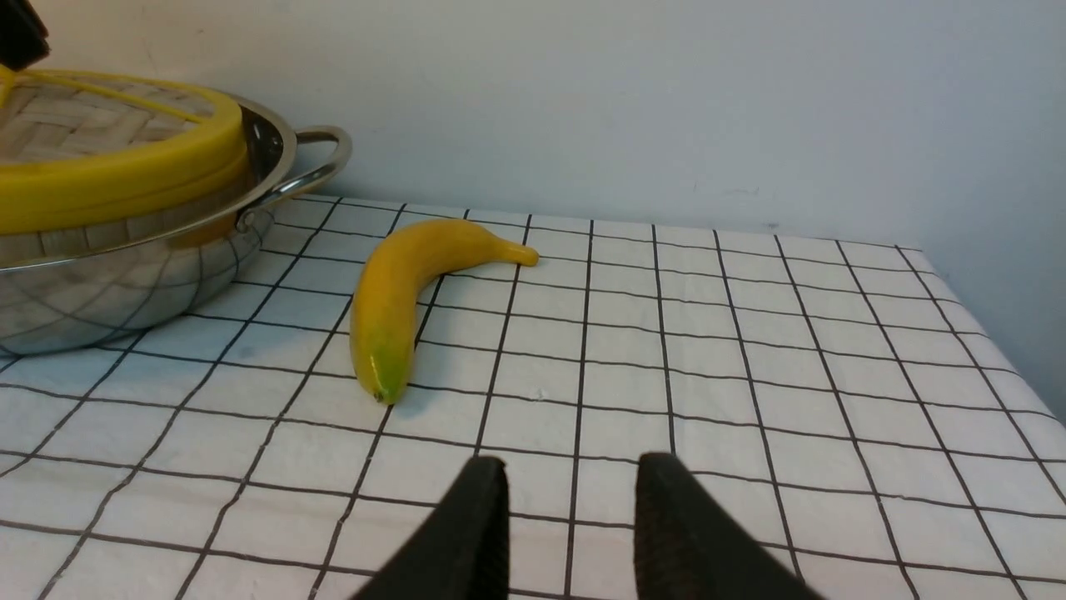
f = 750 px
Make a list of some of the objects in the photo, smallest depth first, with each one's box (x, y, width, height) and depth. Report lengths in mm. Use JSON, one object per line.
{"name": "yellow woven basket", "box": [0, 71, 254, 192], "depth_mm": 358}
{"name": "metal colander bowl", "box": [0, 96, 351, 260], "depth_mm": 368}
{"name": "yellow banana", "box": [350, 218, 189, 186], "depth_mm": 399}

